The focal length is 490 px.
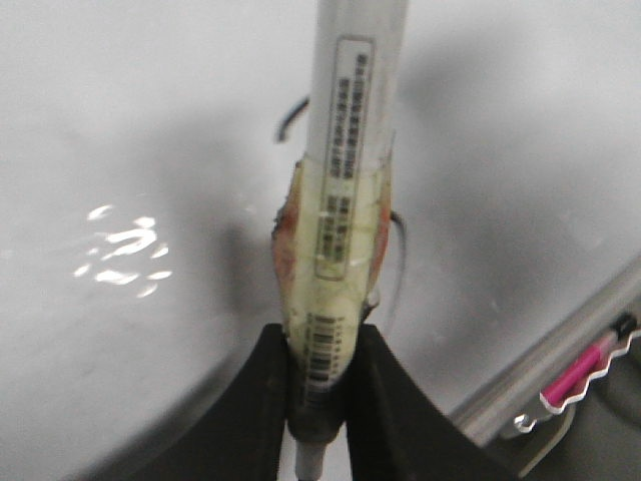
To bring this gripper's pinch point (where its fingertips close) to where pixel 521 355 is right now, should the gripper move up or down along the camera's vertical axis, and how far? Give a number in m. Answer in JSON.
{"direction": "down", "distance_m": 0.023}

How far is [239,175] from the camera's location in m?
0.139

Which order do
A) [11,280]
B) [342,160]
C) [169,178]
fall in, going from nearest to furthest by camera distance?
[342,160] < [11,280] < [169,178]

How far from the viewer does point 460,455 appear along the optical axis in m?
0.067

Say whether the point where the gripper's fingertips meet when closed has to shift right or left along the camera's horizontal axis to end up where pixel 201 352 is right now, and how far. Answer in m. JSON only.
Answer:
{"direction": "left", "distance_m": 0.030}

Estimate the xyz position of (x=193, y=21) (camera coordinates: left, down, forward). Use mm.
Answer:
(34, -52, 131)

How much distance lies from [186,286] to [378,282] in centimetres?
6.9

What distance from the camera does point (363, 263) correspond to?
0.096 m

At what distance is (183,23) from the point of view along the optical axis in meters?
0.129

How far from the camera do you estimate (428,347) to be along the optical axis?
181mm

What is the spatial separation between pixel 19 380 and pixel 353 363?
0.072 m

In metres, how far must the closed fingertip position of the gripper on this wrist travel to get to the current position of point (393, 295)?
0.064

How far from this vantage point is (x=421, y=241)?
18.6 cm

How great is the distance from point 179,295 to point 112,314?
0.64 inches

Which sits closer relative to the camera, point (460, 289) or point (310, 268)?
point (310, 268)

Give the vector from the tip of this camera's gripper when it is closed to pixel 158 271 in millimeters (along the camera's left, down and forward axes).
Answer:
(41, -20, 10)

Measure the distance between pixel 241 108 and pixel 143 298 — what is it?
0.189 ft

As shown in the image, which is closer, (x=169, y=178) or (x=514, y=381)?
(x=169, y=178)

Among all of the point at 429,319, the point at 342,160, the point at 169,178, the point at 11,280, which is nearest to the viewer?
the point at 342,160

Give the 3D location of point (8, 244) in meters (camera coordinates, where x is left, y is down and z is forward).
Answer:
(0.068, 0.005, 0.108)

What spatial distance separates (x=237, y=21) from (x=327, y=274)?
0.271ft

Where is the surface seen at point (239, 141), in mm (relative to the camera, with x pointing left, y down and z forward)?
(23, -22, 140)

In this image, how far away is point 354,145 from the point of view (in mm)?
86

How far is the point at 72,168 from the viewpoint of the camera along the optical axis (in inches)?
4.57

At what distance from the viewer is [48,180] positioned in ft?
0.371

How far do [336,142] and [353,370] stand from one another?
0.148 feet

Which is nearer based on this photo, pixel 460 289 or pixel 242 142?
pixel 242 142
